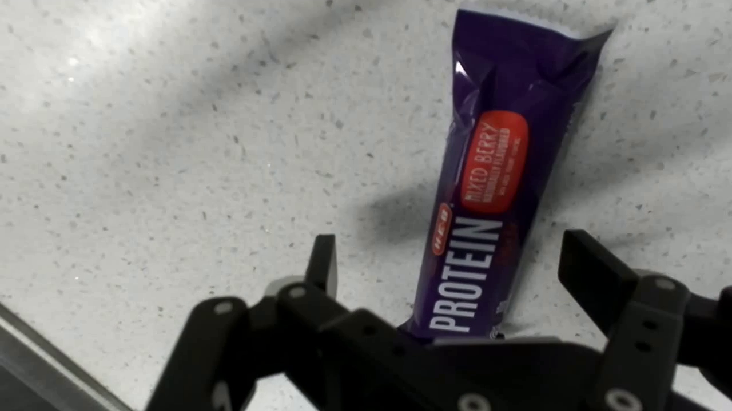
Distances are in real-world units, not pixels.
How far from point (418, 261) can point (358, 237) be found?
29 mm

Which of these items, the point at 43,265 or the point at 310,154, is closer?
the point at 310,154

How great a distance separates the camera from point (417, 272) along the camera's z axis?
187mm

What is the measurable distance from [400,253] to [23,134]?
0.531 feet

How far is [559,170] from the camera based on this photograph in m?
0.160

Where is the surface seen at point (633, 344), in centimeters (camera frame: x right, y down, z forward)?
(5.2, 2.8, 8.2)

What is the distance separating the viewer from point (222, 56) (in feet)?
0.488

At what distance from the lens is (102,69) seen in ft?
0.506

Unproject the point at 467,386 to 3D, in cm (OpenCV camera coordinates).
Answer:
(1.7, 3.2, 7.2)

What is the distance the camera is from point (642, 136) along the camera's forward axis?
152 mm

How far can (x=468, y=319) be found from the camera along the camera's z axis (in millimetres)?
175

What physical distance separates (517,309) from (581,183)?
67 millimetres

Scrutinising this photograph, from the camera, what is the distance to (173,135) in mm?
164

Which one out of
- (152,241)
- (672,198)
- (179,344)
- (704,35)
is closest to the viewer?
(179,344)

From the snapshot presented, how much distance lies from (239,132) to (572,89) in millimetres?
119

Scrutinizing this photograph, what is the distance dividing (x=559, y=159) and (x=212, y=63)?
13.3cm

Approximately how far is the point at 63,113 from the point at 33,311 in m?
0.119

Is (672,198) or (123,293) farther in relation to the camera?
(123,293)

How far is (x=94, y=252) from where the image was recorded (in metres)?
0.195

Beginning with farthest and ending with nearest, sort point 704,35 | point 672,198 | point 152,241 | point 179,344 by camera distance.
1. point 152,241
2. point 672,198
3. point 704,35
4. point 179,344

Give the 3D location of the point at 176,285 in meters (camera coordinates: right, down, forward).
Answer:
(-0.093, 0.041, 0.201)

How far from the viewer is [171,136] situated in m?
0.164

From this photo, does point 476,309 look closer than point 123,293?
Yes
